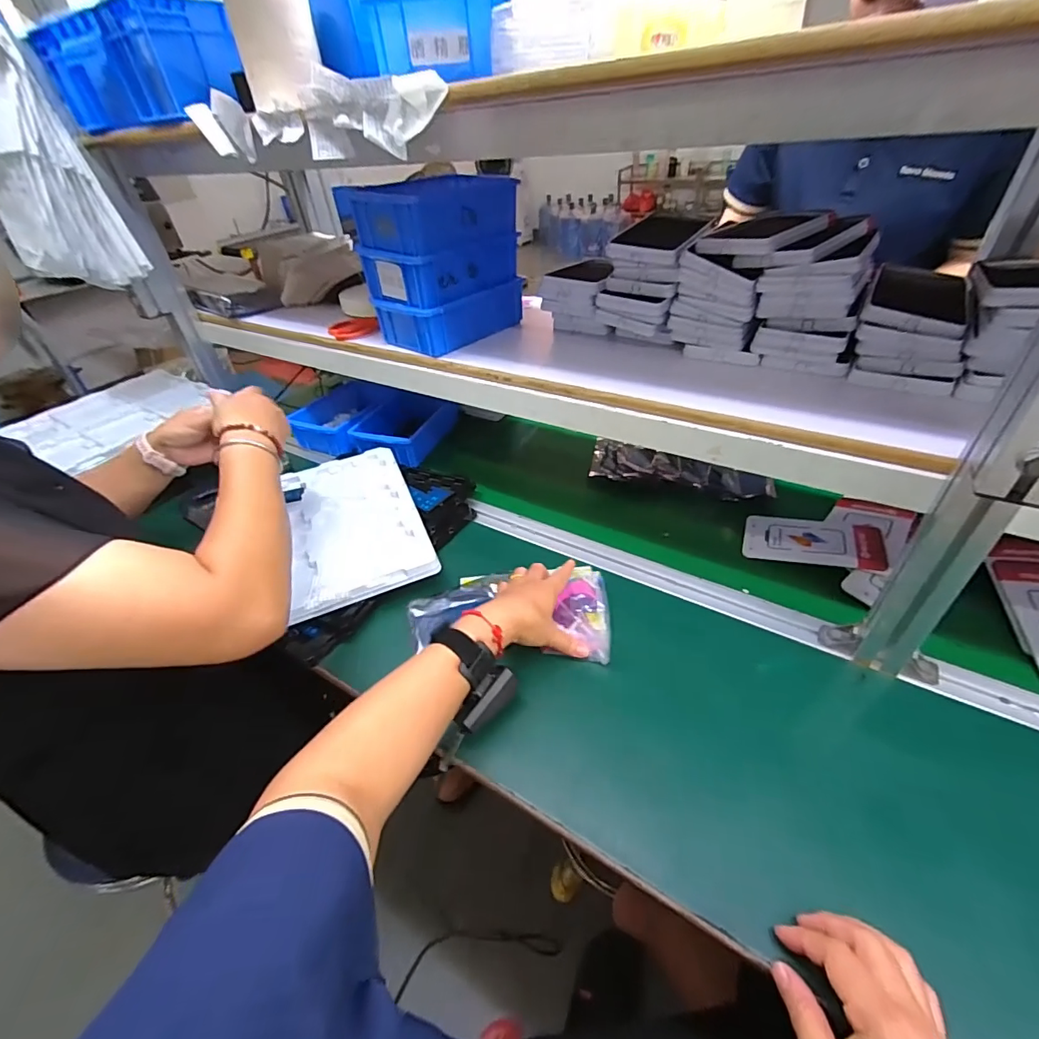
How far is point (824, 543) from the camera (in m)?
0.634
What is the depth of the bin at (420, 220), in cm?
61.2
